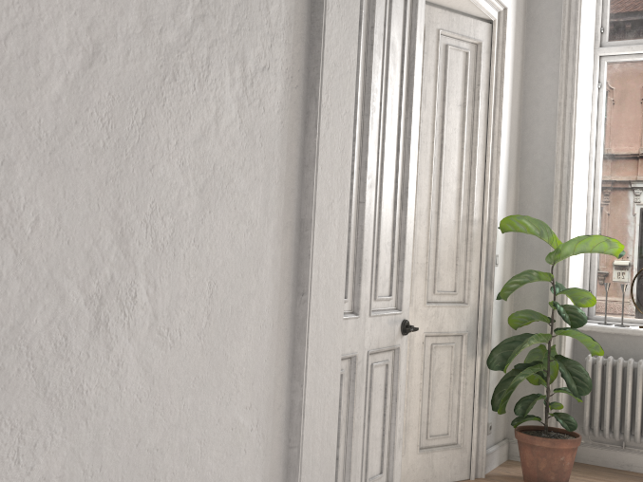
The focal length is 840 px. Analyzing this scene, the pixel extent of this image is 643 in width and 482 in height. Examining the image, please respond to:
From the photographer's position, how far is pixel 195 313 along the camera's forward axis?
2.64 m

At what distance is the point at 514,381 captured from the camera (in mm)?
5204

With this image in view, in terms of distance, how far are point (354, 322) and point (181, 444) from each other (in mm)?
1275

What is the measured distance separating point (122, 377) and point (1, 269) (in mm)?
543

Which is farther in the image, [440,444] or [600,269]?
[600,269]

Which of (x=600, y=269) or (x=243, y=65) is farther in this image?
(x=600, y=269)

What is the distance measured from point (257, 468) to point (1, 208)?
1.48 meters

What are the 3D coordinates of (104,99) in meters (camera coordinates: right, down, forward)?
(-0.59, -0.38, 2.24)

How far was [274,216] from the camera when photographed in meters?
3.04

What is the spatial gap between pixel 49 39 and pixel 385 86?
213cm

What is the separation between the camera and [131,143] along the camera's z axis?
235cm

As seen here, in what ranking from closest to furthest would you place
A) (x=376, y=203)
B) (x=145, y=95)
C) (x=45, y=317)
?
(x=45, y=317) → (x=145, y=95) → (x=376, y=203)

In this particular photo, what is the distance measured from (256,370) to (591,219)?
3.81 m

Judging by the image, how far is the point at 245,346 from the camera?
2.91m

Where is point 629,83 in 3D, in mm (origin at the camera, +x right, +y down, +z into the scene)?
(2157, -1112, 6030)

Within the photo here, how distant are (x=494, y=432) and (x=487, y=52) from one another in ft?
8.00

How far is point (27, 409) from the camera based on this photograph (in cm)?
205

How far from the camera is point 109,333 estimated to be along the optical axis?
230 cm

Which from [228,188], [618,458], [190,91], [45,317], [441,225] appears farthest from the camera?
[618,458]

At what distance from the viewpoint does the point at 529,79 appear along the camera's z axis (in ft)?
19.2

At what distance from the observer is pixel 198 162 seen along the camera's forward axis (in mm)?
2624

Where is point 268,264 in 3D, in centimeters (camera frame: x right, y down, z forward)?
(-19, 8, 302)

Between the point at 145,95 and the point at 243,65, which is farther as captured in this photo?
the point at 243,65
